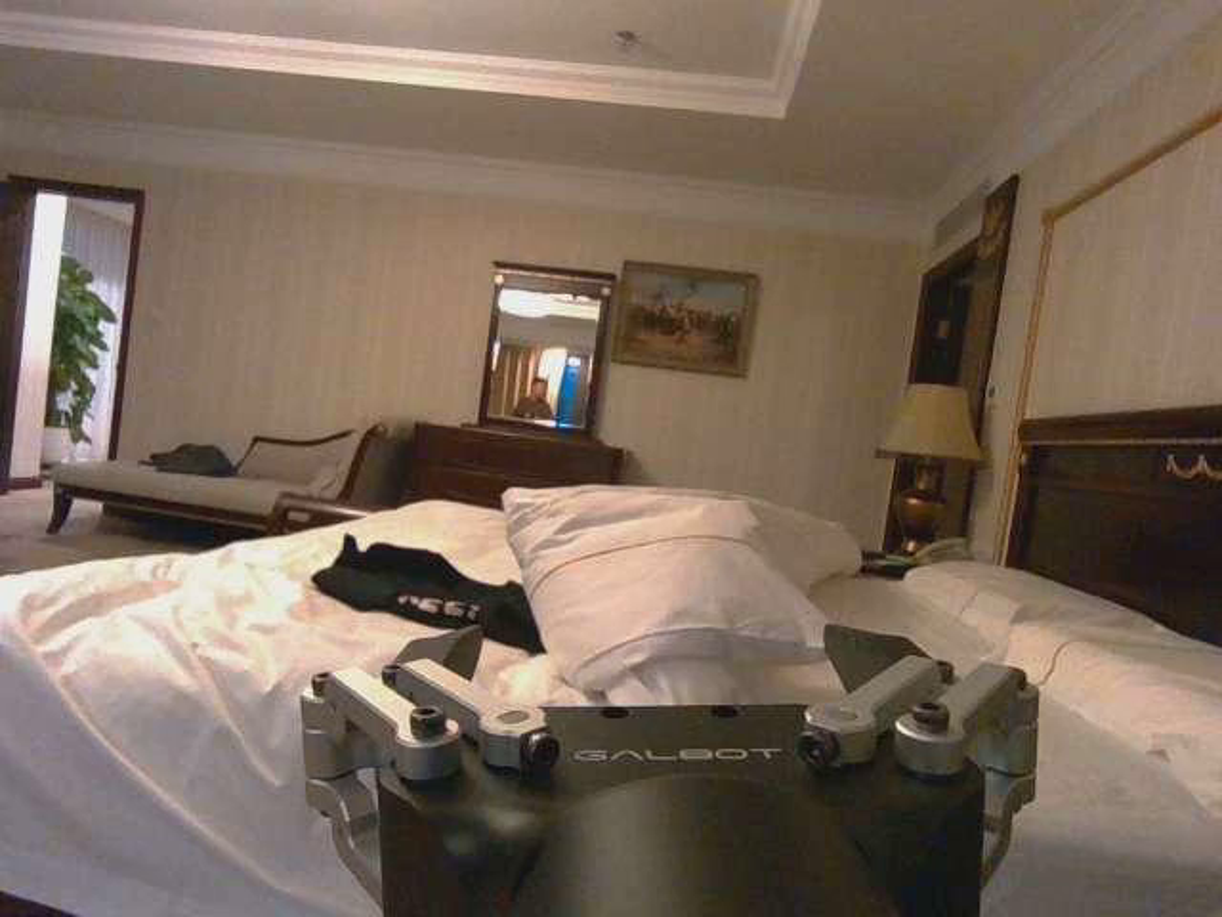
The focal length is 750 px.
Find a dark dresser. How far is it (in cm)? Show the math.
Pixel: (461, 463)
Edges: (413, 459), (620, 477)
Apparent size = √((620 - 413)² + (477 - 459)²) = 208 px
True size ≈ 111.2 cm
Distance from the camera = focal length × true size / apparent size = 750 × 111.2 / 208 = 401.0 cm
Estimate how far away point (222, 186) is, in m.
4.51
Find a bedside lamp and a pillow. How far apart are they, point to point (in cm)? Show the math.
Bedside lamp: pixel (930, 430), depth ≈ 292.7 cm
Pillow: pixel (638, 574), depth ≈ 102.0 cm
Difference in the image plane ≈ 124.4 cm
Depth difference = 292.7 - 102.0 = 190.7 cm
Distance = √(difference in the image plane² + depth difference²) = √(124.4² + 190.7²) = 227.7 cm
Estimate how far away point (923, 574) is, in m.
2.35
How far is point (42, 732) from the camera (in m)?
0.85
